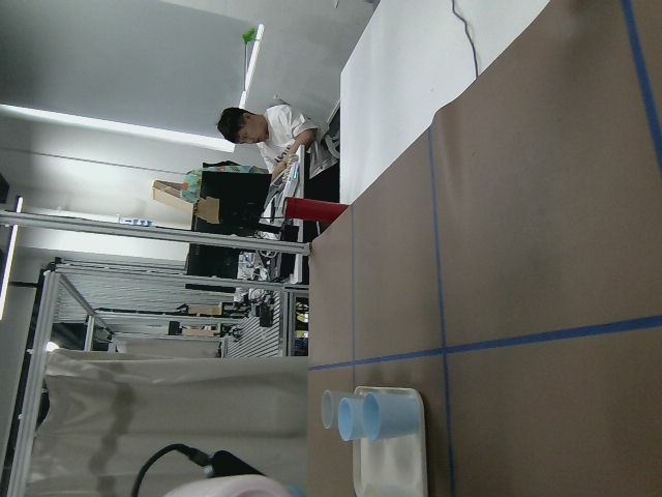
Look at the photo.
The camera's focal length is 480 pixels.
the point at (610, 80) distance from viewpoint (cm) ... 49
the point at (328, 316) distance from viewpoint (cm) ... 134
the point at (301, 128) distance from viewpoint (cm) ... 259
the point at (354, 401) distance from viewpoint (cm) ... 88
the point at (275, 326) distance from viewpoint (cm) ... 220
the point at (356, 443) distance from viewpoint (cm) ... 104
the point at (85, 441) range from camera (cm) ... 175
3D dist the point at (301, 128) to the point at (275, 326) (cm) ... 108
